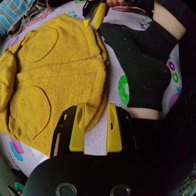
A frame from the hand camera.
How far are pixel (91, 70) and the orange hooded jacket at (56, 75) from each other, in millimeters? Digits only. 115
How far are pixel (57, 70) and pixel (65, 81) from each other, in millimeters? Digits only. 50
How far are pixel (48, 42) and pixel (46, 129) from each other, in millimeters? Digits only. 341
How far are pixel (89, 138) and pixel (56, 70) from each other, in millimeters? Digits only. 240
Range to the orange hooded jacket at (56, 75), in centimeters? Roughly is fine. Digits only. 22
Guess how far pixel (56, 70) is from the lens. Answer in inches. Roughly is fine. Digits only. 9
